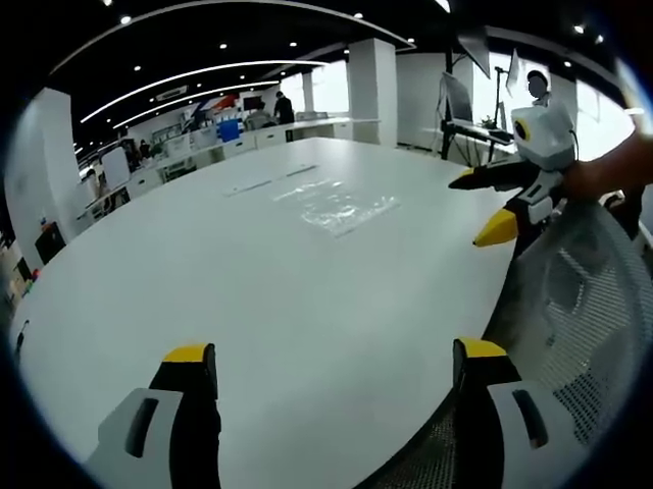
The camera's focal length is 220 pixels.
How far into the scene is the point at (402,410), counting from the camera? (Unit: mm) Roughly is fine. Format: JSON
=> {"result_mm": 127}
Need the farther of the point at (327,91) and the point at (406,188) from the camera. Format: JSON
=> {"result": "point at (327,91)"}
Would the point at (181,169) be farther from the viewpoint than the point at (395,205)? Format: JSON
=> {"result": true}
whats closer to the camera the point at (488,281) or the point at (270,184)
Format: JSON
=> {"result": "point at (488,281)"}
How far apart are the point at (488,281) and the point at (270,184) in real space, point to point? (Unit: mm) Roughly is fine. Format: JSON
=> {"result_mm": 536}
